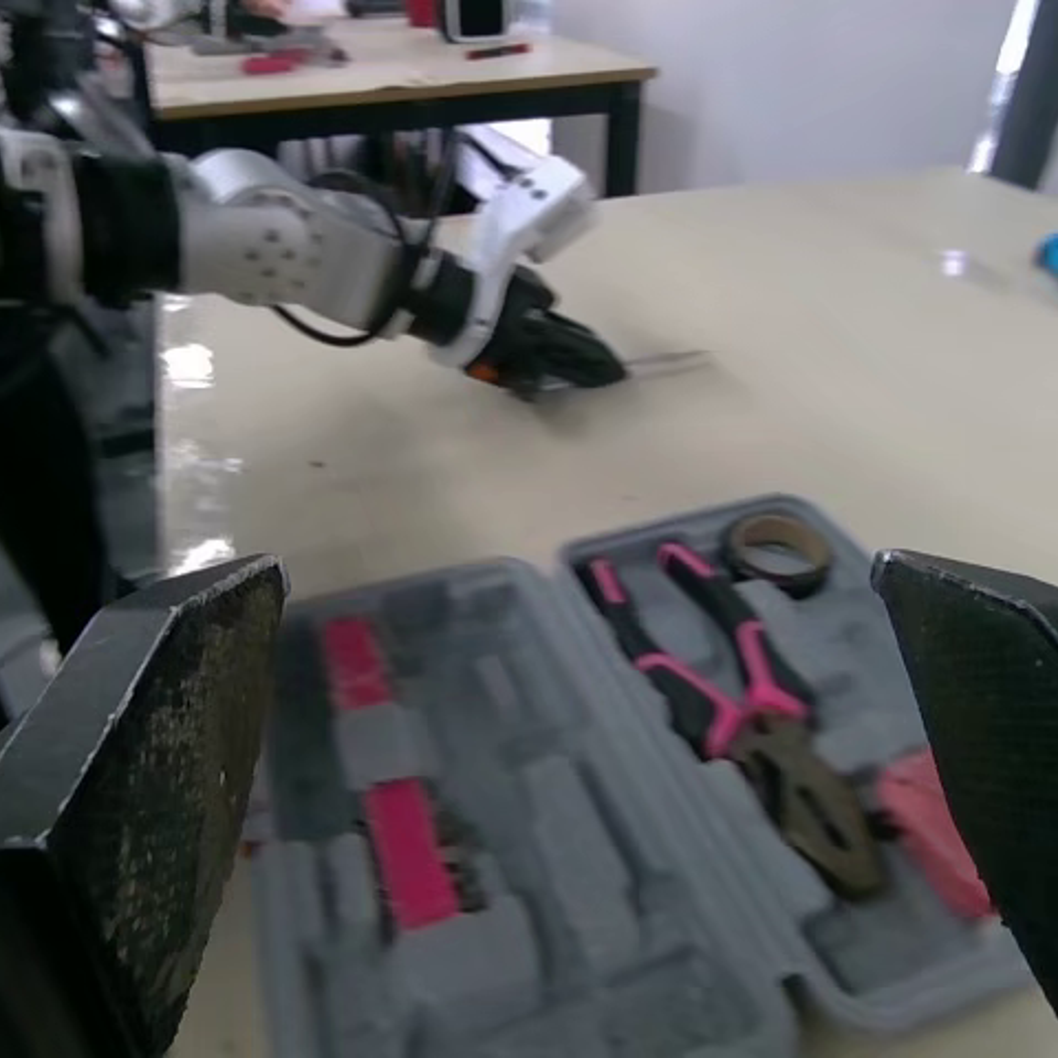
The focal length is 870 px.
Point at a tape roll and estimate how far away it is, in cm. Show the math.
Pixel: (750, 534)
Endpoints: (725, 534), (829, 569)
Span in pixels = √((829 − 725)² + (569 − 534)²) = 110 px
True span ≈ 4.2 cm
Distance from the camera = focal length × true span ÷ span in pixels = 870 × 4.2 ÷ 110 = 33.2 cm
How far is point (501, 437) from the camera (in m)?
0.46
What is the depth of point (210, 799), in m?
0.08
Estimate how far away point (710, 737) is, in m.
0.27
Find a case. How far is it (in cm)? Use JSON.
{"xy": [646, 920], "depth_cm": 22.9}
